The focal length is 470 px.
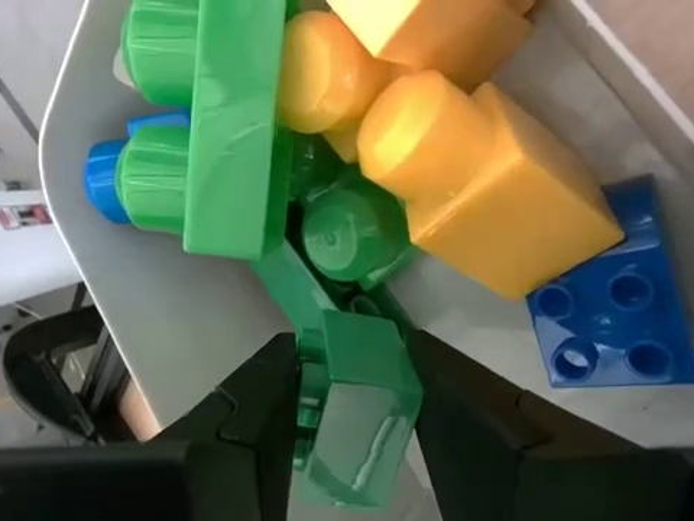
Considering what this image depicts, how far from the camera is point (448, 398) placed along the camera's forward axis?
8.0 cm

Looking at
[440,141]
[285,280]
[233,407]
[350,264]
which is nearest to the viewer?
[233,407]

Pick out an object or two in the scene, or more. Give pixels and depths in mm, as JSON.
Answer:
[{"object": "blue plate block", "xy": [618, 295], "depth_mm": 103}, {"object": "small green block", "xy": [357, 398], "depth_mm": 88}, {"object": "larger green block", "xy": [204, 130], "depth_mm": 97}]

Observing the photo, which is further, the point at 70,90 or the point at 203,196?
the point at 70,90

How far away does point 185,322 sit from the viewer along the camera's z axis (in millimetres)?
143

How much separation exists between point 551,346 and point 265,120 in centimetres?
8.3

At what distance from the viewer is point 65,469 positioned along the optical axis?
1.31 inches

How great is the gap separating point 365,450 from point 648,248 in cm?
7.0

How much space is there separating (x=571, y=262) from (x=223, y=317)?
10.2 cm

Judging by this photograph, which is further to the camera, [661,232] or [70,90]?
[70,90]

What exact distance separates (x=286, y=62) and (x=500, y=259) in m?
0.064

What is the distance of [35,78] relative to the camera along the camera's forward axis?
1.931m

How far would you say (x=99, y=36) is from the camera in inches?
4.75

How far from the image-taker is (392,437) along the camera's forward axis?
9.1 cm

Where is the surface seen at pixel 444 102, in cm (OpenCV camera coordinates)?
(1.8, -3.0, 9.0)

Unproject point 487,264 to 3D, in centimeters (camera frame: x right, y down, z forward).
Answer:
(3.2, 0.1, 11.2)

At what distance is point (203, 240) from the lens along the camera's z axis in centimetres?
10.3

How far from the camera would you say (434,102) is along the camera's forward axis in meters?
0.090
